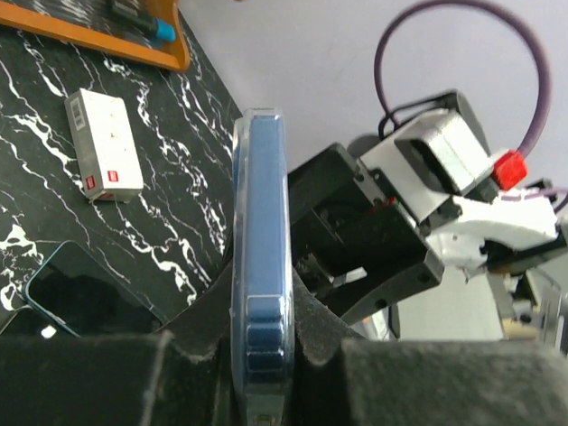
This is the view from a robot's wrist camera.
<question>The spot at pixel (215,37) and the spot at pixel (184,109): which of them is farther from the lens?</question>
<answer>the spot at pixel (215,37)</answer>
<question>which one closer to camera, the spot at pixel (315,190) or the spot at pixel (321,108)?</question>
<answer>the spot at pixel (315,190)</answer>
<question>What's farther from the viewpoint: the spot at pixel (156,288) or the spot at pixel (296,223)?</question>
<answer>the spot at pixel (156,288)</answer>
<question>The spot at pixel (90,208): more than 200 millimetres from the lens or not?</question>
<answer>yes</answer>
